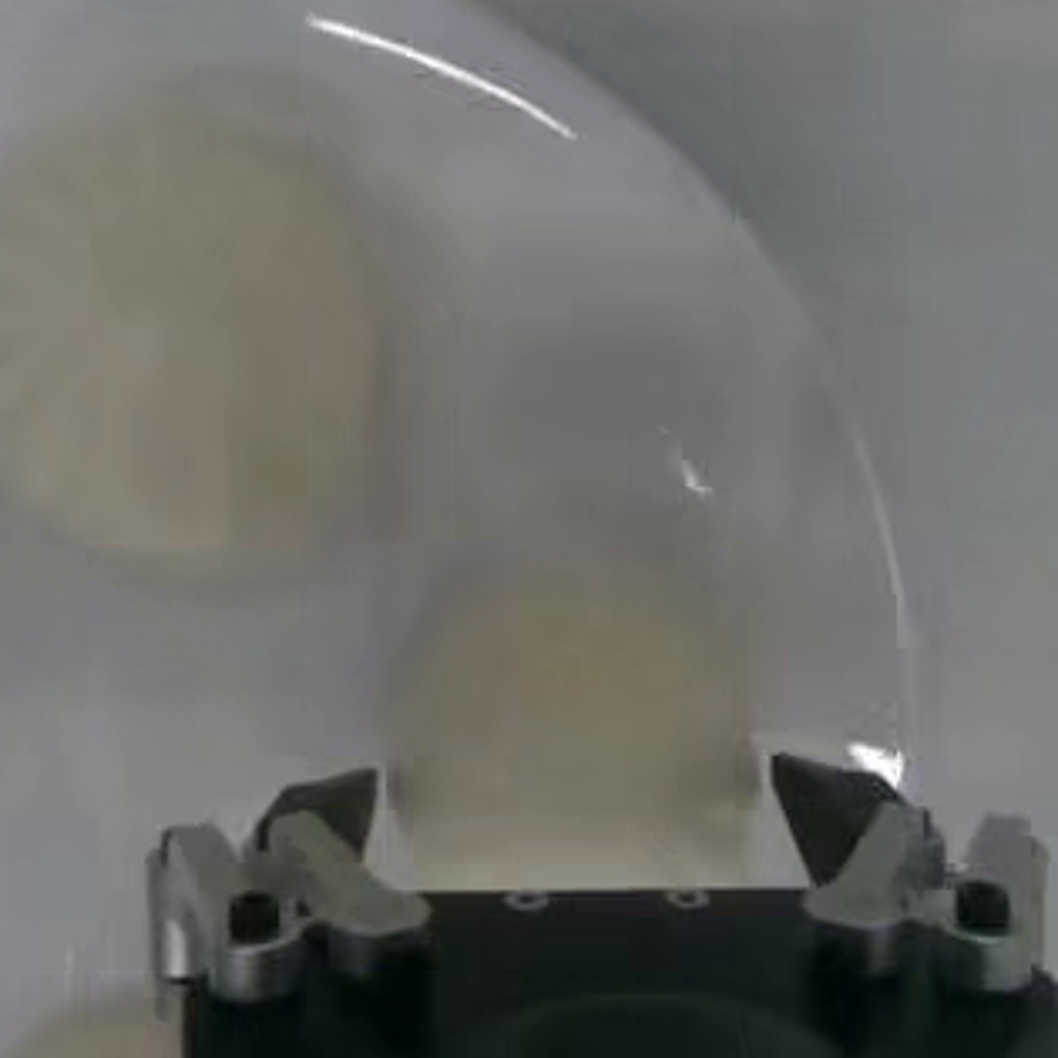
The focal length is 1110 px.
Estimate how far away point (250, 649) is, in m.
0.23
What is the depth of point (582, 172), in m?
0.22
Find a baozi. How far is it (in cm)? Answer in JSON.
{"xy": [169, 340], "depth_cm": 22.1}
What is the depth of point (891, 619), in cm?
25.6
